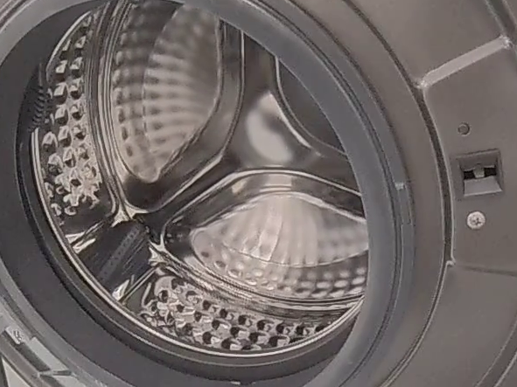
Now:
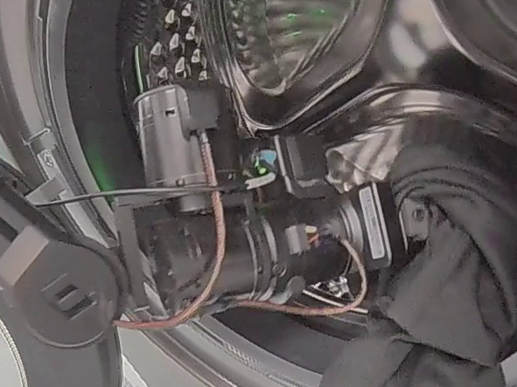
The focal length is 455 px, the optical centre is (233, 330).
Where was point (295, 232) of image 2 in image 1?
moved
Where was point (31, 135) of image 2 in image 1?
out of view
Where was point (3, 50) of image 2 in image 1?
out of view
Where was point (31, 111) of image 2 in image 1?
out of view
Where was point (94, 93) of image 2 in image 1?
out of view
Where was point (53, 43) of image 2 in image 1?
out of view
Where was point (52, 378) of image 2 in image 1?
out of view
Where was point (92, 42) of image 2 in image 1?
out of view
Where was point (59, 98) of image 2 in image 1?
out of view
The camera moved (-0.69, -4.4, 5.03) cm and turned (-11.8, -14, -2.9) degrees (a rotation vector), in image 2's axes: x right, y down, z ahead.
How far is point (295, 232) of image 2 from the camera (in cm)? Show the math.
Same point in image 1: it moved, so can't triangulate
Depth ≈ 24.3 cm
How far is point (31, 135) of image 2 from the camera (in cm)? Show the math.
Same point in image 1: out of view, so can't triangulate
Depth ≈ 30.7 cm
